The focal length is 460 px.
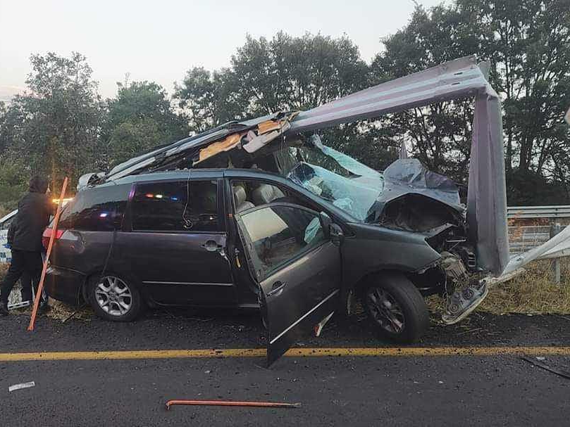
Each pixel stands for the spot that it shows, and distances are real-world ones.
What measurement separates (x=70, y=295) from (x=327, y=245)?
292 centimetres

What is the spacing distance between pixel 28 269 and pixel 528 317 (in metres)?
5.56

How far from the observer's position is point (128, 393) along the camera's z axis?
3324mm

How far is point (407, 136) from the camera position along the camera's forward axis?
64.3 ft

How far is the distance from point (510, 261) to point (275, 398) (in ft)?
9.23

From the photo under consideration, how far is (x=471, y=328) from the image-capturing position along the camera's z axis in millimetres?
4465

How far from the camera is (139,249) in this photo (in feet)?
15.1

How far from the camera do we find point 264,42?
70.2 ft

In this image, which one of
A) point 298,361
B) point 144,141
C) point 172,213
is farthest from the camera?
point 144,141

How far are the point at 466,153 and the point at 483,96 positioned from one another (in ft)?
49.9

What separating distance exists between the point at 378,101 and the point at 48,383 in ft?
13.6

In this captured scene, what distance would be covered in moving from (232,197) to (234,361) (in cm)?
156

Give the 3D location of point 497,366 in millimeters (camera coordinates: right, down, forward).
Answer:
(1670, 1209, 3687)

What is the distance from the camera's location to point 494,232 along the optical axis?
452 cm

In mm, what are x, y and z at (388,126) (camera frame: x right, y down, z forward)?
(4392, -3693, 19748)

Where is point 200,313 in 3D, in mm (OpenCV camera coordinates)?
(-939, 1107, 5027)

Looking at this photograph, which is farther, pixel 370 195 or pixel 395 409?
pixel 370 195

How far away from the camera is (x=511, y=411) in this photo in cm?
303

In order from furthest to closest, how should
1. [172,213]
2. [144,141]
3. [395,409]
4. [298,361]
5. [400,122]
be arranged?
[144,141] > [400,122] > [172,213] > [298,361] > [395,409]

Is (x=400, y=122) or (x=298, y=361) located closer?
(x=298, y=361)

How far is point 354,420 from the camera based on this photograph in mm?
2952

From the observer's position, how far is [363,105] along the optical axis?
5.12 meters

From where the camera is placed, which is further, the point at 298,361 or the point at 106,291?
the point at 106,291
